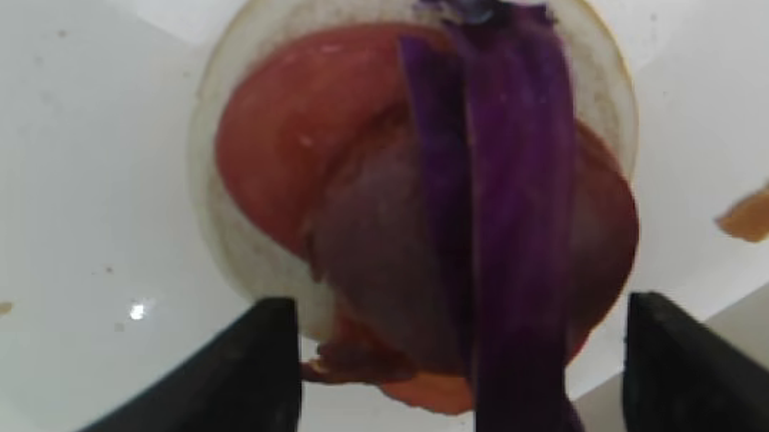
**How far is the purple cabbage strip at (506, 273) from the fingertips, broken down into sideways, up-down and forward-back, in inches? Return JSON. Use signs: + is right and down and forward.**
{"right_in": 0.2, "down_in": -0.8, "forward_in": -0.4}

